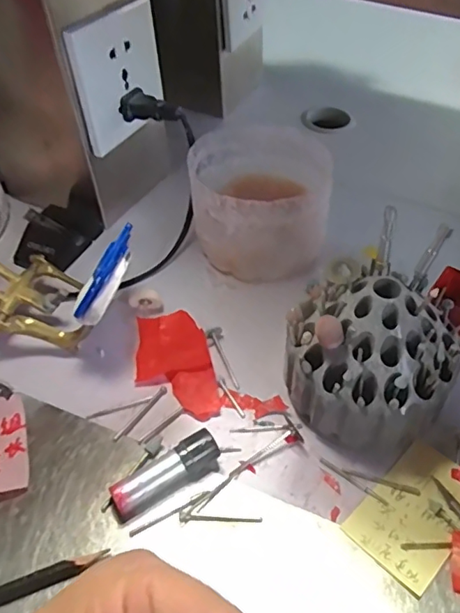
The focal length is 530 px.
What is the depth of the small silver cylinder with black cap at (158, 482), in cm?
28.8
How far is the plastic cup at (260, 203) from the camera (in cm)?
41.2
